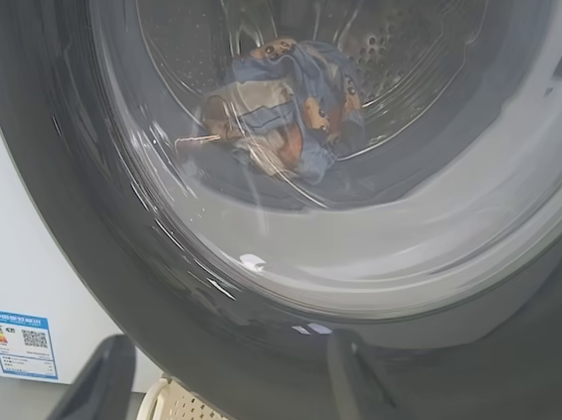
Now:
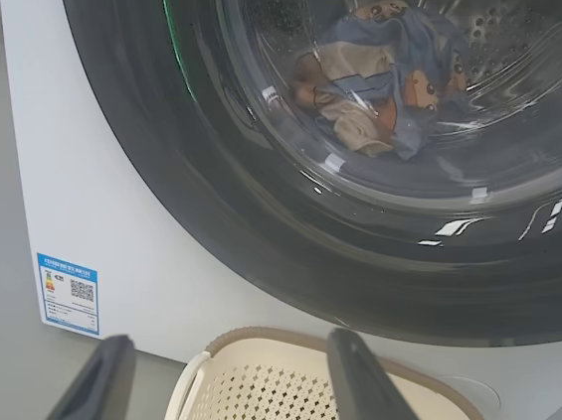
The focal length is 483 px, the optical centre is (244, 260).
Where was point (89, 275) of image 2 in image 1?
[39, 323]
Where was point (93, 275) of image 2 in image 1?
[43, 322]
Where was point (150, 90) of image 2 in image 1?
[73, 148]
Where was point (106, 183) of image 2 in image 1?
[44, 235]
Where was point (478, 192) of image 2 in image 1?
[381, 198]
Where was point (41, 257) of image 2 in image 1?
out of view
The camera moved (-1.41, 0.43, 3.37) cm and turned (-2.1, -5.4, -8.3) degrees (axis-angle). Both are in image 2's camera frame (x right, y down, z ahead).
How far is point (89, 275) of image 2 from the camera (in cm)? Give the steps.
Same point in image 1: (39, 323)
Lens distortion: small
Without the rotation = (39, 323) rotated by (2.1, 5.4, 8.3) degrees = (86, 277)
Parallax in x = 86 - 89 = -3 px, too small to triangulate
Estimated depth ~ 48.3 cm
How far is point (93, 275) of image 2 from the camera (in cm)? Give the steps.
Same point in image 1: (43, 322)
Lens distortion: small
Without the rotation = (43, 322) rotated by (2.1, 5.4, 8.3) degrees = (90, 277)
Parallax in x = 90 - 93 = -3 px, too small to triangulate
Estimated depth ~ 48.2 cm
